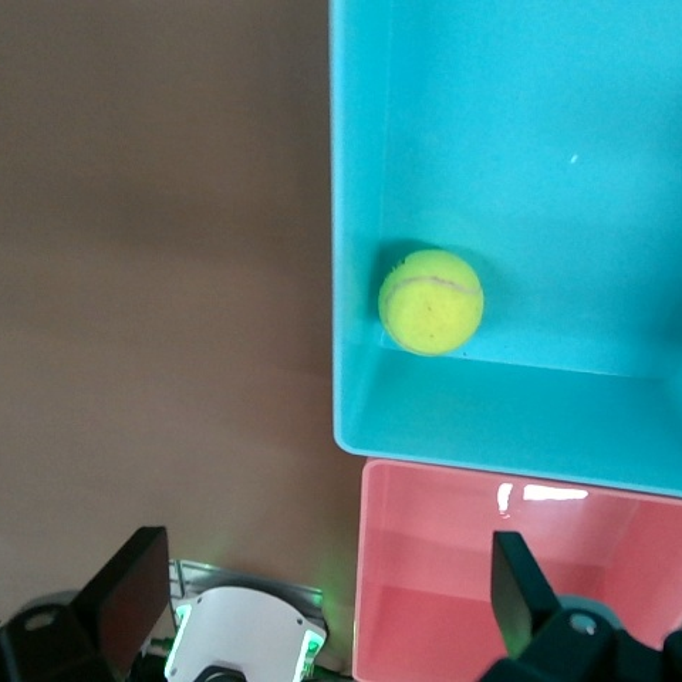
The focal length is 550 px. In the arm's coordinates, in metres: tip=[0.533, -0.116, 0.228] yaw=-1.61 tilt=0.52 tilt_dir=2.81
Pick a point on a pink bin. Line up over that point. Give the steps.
Pink bin: pixel (644, 554)
Going straight down, the gripper lands at: (402, 260)
Gap right in the picture ≈ 0.201 m
Gap up in the picture ≈ -0.249 m
Picture right, in the arm's axes = (cos(yaw), sin(yaw)) = (cos(-1.61), sin(-1.61)) = (-0.039, -0.999)
Picture up, in the arm's axes = (-sin(yaw), cos(yaw)) = (0.999, -0.039)
Move = gap right * picture right + gap up * picture up = 0.201 * (-0.039, -0.999) + (-0.249) * (0.999, -0.039) = (-0.257, -0.191) m
New position = tip + move = (0.533, -0.116) + (-0.257, -0.191) = (0.276, -0.307) m
Length of the move = sqrt((-0.257)^2 + (-0.191)^2) = 0.320 m
Lined up before the move (within 0.02 m)? 0.320 >= 0.02, so no
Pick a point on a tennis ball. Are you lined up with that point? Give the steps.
Tennis ball: pixel (429, 299)
Going straight down, the gripper lands at: (402, 260)
Gap right in the picture ≈ 0.019 m
Gap up in the picture ≈ -0.014 m
Picture right, in the arm's axes = (cos(yaw), sin(yaw)) = (cos(-1.61), sin(-1.61)) = (-0.039, -0.999)
Picture up, in the arm's axes = (-sin(yaw), cos(yaw)) = (0.999, -0.039)
Move = gap right * picture right + gap up * picture up = 0.019 * (-0.039, -0.999) + (-0.014) * (0.999, -0.039) = (-0.015, -0.018) m
New position = tip + move = (0.533, -0.116) + (-0.015, -0.018) = (0.518, -0.134) m
Length of the move = sqrt((-0.015)^2 + (-0.018)^2) = 0.023 m
Lined up (within 0.02 m)? 0.023 >= 0.02, so no
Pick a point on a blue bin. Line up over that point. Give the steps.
Blue bin: pixel (615, 157)
Going straight down, the gripper lands at: (402, 260)
Gap right in the picture ≈ 0.113 m
Gap up in the picture ≈ 0.054 m
Picture right, in the arm's axes = (cos(yaw), sin(yaw)) = (cos(-1.61), sin(-1.61)) = (-0.039, -0.999)
Picture up, in the arm's axes = (-sin(yaw), cos(yaw)) = (0.999, -0.039)
Move = gap right * picture right + gap up * picture up = 0.113 * (-0.039, -0.999) + 0.054 * (0.999, -0.039) = (0.050, -0.115) m
New position = tip + move = (0.533, -0.116) + (0.050, -0.115) = (0.583, -0.231) m
Length of the move = sqrt(0.050^2 + (-0.115)^2) = 0.125 m
Lined up before the move (within 0.02 m)? 0.125 >= 0.02, so no
